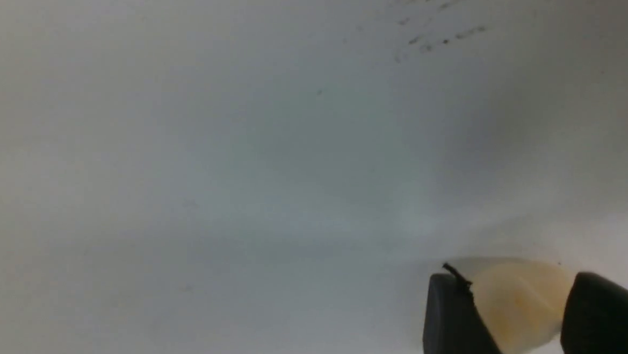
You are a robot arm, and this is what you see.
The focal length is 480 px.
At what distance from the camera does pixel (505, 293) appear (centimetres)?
12.5 centimetres
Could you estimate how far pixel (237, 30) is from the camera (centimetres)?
13.8 centimetres
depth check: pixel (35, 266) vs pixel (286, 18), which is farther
pixel (35, 266)
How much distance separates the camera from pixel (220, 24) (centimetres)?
13.9 centimetres
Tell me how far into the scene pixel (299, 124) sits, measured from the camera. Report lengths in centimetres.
13.8 centimetres
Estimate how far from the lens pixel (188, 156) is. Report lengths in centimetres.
14.8 centimetres
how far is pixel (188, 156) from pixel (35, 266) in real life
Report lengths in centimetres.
7.2 centimetres
